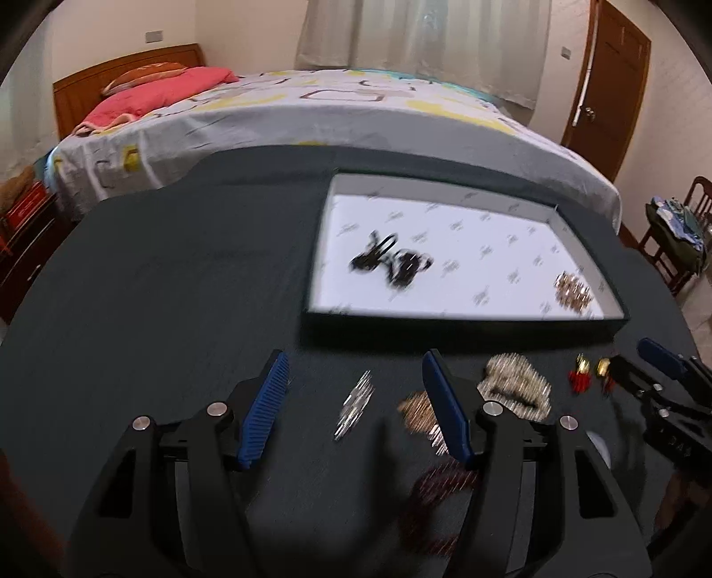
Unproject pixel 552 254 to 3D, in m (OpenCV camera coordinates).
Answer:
(0.253, -0.041, 0.286)

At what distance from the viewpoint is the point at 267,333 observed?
0.625 ft

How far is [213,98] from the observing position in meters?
0.677

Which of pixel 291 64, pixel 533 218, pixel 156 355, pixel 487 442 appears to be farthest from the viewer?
pixel 291 64

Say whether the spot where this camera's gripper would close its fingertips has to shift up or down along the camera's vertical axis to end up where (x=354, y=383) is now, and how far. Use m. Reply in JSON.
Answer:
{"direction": "down", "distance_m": 0.028}

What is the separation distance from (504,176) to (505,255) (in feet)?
1.017

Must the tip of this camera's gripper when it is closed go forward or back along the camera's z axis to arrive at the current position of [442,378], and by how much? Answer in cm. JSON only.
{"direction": "back", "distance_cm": 3.7}

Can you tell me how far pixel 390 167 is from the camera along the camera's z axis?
1.404 ft

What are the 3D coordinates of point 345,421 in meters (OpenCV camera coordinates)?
(-0.006, 0.082, 0.152)

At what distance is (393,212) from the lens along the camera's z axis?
30.5 cm

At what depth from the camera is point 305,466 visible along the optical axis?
0.432 ft

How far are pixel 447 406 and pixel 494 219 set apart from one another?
308mm

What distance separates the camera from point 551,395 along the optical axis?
16.4cm

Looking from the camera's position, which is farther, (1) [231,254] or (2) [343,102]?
(2) [343,102]

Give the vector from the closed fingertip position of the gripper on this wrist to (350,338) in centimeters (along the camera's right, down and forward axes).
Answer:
(-0.4, 0.1, 6.2)

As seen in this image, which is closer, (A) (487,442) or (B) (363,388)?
(A) (487,442)

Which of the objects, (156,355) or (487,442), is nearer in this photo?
(487,442)

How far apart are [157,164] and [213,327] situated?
2.112ft

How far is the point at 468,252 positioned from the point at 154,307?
309 millimetres

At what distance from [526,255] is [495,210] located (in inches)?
3.44

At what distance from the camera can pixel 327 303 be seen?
211 millimetres

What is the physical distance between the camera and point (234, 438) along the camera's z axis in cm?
6.5

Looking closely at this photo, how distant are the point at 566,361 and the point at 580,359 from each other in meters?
0.017

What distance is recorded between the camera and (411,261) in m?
0.234

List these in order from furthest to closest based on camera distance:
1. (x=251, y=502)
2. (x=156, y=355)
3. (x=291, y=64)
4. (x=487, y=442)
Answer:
(x=291, y=64)
(x=156, y=355)
(x=251, y=502)
(x=487, y=442)

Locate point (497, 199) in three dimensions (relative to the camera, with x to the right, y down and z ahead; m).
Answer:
(0.190, -0.118, 0.321)

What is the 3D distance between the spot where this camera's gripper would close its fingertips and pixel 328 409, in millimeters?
52
